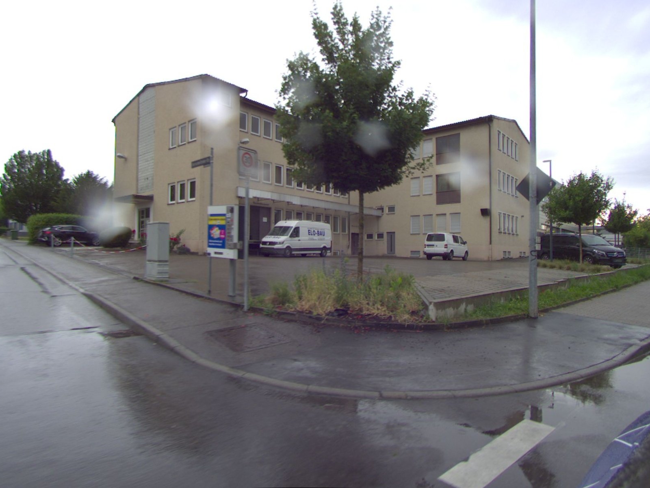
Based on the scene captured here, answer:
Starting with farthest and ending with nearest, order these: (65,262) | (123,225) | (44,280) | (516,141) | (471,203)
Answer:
(516,141) → (471,203) → (123,225) → (65,262) → (44,280)

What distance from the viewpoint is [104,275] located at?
11.7 metres

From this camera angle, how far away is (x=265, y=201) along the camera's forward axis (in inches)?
1211

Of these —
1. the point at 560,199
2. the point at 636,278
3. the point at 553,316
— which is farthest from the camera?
the point at 560,199

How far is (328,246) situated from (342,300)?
23.3 metres

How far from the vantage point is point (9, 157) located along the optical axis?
50.8 m

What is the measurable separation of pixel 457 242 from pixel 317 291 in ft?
83.6

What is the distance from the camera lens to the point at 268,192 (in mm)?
28264

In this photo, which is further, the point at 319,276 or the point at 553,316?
the point at 553,316

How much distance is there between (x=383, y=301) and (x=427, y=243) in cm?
2386

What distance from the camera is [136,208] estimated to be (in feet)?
97.5

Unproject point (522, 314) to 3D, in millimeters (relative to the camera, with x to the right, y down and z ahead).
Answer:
(3908, 1337, 8243)

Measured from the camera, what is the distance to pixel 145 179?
95.2 feet

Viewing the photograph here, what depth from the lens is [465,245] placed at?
3204 cm

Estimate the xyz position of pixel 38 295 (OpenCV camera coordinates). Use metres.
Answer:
(-6.29, 1.08, 8.55)

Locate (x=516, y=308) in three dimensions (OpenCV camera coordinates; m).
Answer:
(3.84, 1.25, 8.36)

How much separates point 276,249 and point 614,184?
18209 mm

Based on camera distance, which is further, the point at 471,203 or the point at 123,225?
the point at 471,203

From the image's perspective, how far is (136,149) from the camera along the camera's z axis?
98.2 ft

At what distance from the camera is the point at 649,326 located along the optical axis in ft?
26.9

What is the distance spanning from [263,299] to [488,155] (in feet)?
101

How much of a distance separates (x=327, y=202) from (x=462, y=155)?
12.3 metres
